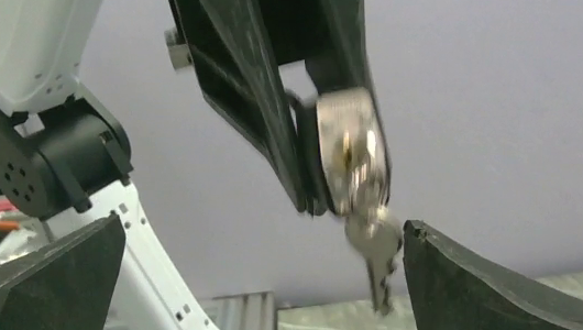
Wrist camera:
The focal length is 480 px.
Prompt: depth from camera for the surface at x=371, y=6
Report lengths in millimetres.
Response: around 601 millimetres

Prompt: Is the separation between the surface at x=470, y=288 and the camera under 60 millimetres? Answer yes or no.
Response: no

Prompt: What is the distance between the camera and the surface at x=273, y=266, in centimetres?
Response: around 74.9 centimetres

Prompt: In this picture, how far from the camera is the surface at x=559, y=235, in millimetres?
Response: around 734 millimetres

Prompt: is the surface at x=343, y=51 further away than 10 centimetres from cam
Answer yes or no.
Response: yes

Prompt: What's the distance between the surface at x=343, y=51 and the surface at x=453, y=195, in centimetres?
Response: around 60.3 centimetres

